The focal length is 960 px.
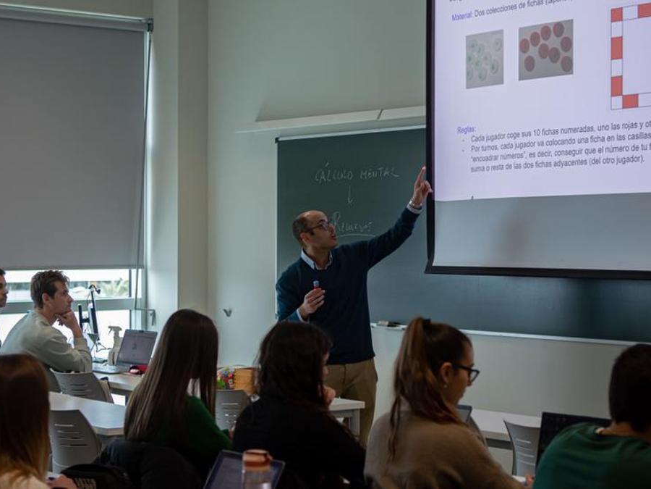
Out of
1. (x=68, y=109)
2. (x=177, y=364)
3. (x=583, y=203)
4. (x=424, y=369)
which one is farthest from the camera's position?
(x=68, y=109)

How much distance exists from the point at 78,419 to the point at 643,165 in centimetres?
284

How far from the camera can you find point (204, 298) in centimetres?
775

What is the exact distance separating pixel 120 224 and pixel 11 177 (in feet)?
2.97

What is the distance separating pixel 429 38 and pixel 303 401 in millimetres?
3306

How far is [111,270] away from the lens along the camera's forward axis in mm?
7795

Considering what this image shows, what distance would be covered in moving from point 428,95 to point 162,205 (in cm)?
293

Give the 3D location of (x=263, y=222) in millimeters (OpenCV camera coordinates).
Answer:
(-460, -167, 7211)

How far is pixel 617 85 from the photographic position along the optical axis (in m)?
4.69

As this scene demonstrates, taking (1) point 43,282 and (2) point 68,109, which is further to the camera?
(2) point 68,109

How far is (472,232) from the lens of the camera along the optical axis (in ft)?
17.8

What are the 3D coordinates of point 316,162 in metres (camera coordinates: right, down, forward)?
(-0.06, -0.57, 6.74)

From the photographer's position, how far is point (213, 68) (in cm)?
769

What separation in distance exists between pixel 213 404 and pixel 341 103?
3799 mm

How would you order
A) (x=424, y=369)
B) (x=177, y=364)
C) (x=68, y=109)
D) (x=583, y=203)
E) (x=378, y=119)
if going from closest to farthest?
(x=424, y=369) → (x=177, y=364) → (x=583, y=203) → (x=378, y=119) → (x=68, y=109)

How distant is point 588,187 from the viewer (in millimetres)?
4848

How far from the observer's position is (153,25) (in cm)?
784

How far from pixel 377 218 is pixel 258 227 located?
51.0 inches

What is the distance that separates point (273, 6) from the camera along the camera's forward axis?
23.6 feet

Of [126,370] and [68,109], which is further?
[68,109]

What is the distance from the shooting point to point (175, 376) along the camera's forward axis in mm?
3004

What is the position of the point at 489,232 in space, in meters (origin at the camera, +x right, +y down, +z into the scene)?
(0.92, -0.06, 5.36)

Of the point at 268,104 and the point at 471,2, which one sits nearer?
the point at 471,2
